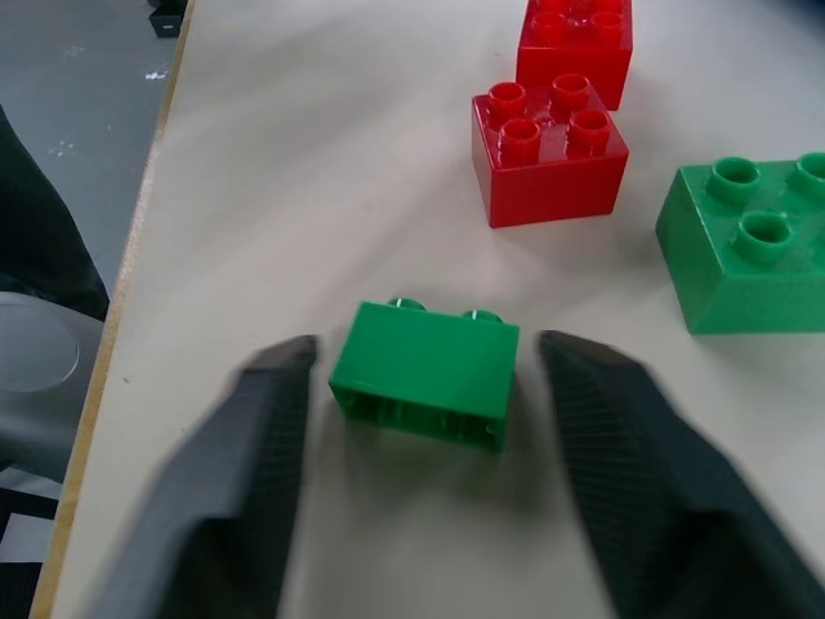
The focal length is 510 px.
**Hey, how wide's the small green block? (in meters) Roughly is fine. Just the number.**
0.03

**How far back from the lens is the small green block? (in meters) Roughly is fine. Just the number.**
0.09

